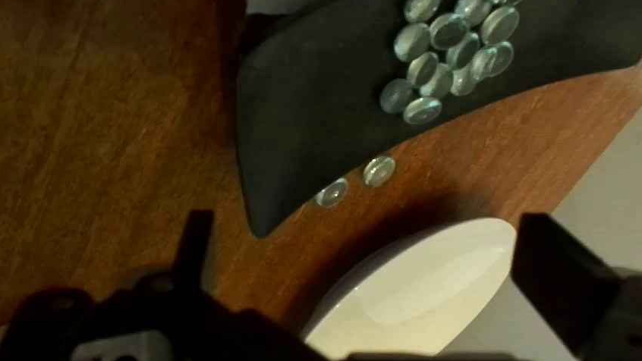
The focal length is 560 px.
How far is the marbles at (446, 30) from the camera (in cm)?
24.4
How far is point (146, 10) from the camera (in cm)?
19.1
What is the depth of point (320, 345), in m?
0.405
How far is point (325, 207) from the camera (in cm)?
31.3
